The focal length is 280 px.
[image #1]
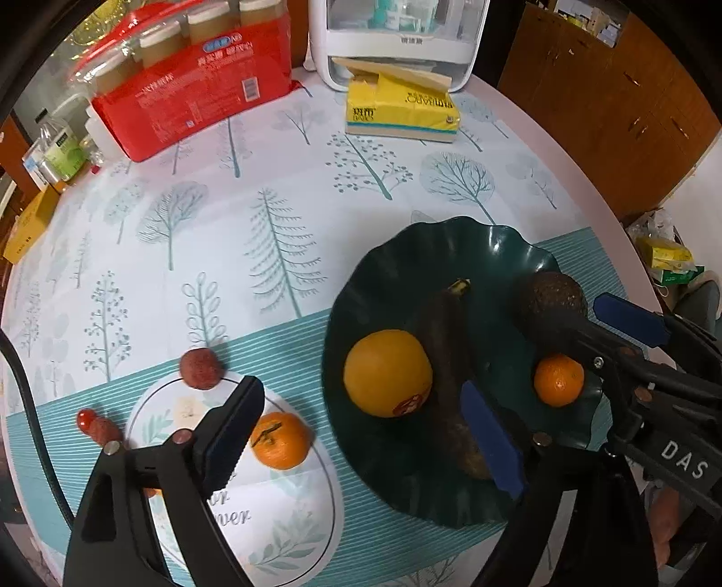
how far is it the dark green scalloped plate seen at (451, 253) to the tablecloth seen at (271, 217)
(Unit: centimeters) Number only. 16.3
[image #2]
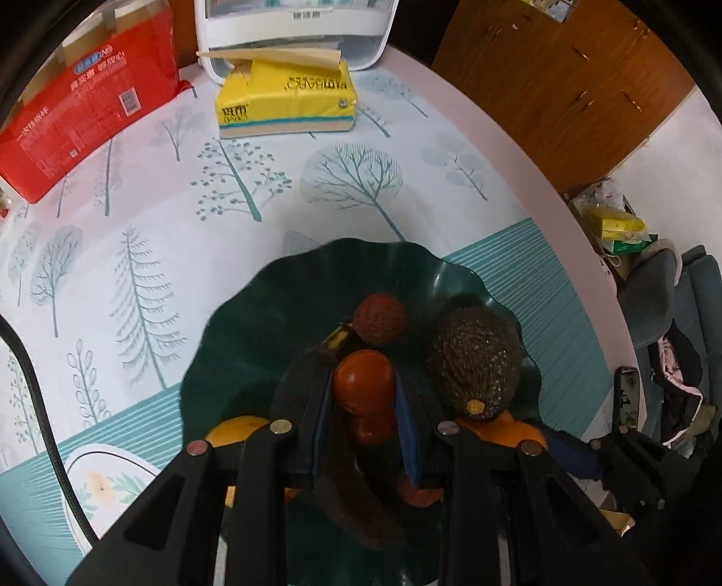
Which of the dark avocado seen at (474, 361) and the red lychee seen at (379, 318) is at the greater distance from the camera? red lychee
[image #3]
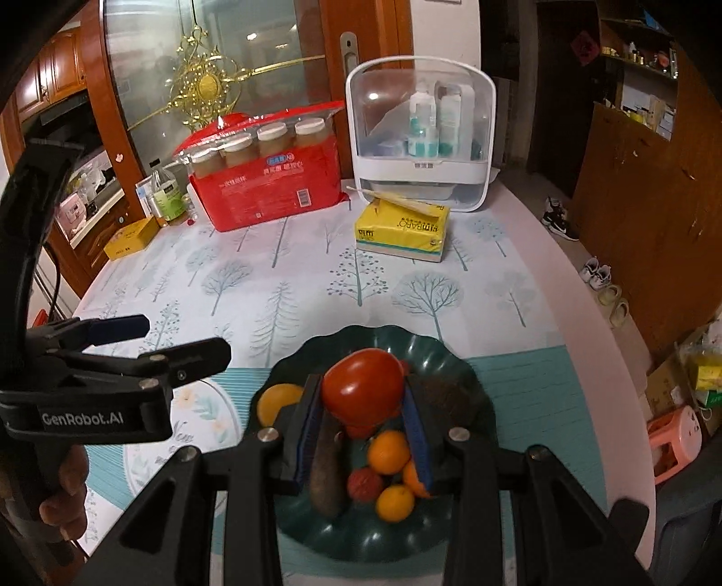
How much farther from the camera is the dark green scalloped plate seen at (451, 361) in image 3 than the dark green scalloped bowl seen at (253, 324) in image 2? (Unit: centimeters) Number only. 11.0
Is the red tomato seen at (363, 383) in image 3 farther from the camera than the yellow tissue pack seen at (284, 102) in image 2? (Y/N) N
